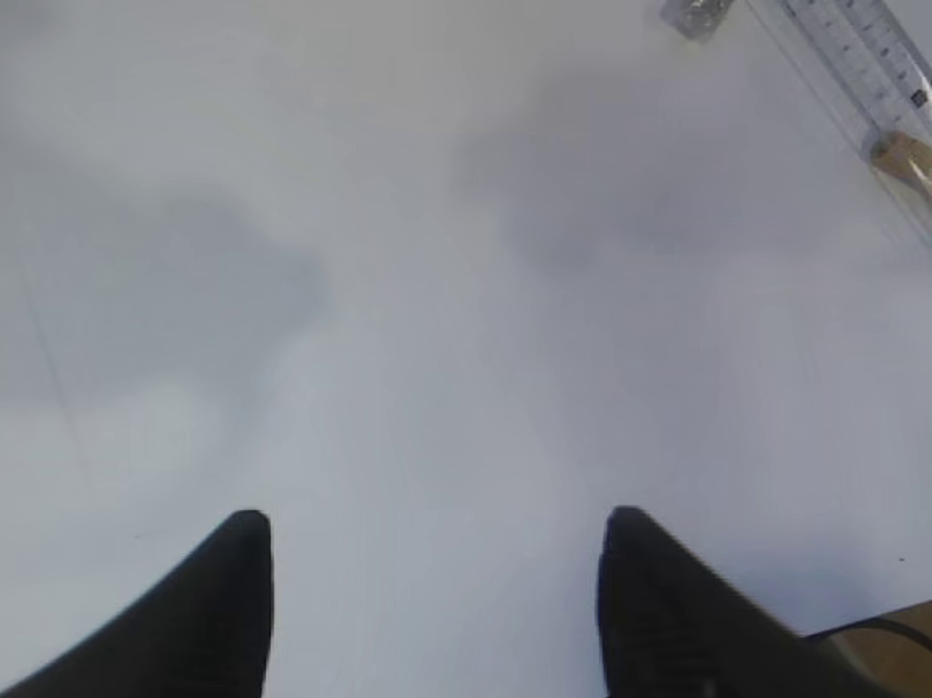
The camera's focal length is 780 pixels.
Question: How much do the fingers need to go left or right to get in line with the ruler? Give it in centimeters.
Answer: 14.9cm to the right

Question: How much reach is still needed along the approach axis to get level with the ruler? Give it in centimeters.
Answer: 20.0cm

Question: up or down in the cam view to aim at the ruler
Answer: Up

